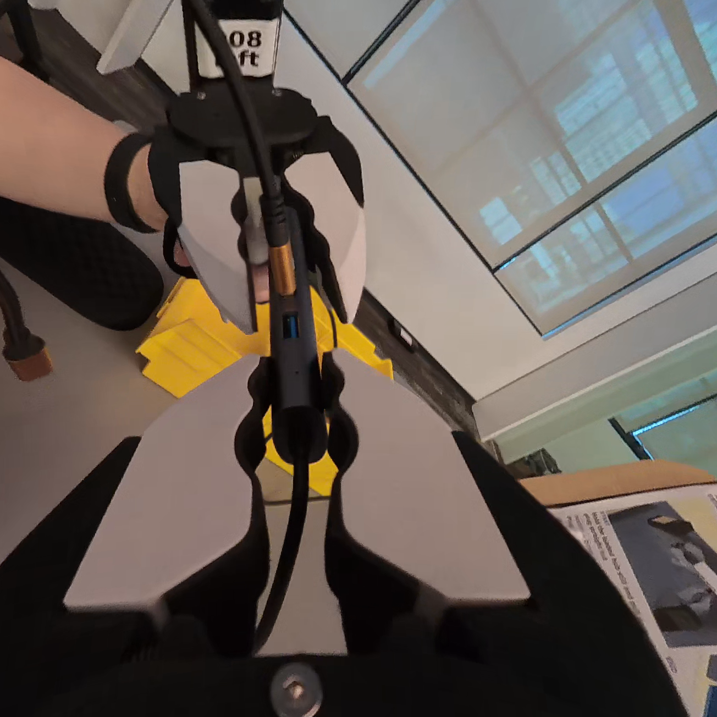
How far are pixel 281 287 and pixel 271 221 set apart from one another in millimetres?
20

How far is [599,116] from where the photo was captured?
2.763m

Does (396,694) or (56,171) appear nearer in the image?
(396,694)

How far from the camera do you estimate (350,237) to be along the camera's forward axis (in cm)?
18.8

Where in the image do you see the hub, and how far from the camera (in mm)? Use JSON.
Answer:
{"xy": [292, 369], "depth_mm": 124}

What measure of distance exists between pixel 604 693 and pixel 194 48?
0.880ft

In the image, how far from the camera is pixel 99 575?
2.37 inches

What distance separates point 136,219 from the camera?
0.306 meters

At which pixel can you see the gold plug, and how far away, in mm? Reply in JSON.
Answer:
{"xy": [281, 266], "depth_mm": 135}

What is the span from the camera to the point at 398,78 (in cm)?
259.1

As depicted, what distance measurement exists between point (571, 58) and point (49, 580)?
3.194m

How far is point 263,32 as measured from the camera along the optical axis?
212mm

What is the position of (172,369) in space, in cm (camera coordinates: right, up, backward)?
(-18.1, -1.1, -40.0)

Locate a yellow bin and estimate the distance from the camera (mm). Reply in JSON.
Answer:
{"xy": [186, 347], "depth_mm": 379}

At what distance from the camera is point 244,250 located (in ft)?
0.578

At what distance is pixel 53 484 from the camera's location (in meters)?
0.293

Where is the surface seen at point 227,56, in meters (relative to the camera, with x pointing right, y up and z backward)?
(-0.033, 0.073, -0.108)

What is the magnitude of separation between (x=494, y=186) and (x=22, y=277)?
2.985 metres
